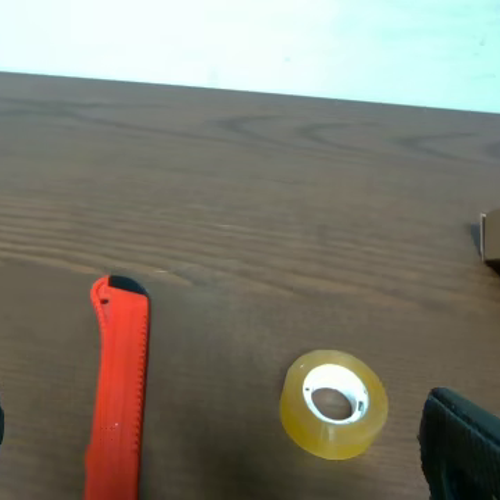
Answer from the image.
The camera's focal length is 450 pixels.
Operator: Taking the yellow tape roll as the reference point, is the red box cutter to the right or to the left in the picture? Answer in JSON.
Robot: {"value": "left"}
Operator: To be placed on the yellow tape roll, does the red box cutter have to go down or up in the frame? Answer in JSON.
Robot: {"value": "down"}
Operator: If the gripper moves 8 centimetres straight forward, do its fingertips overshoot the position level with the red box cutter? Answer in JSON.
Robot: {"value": false}
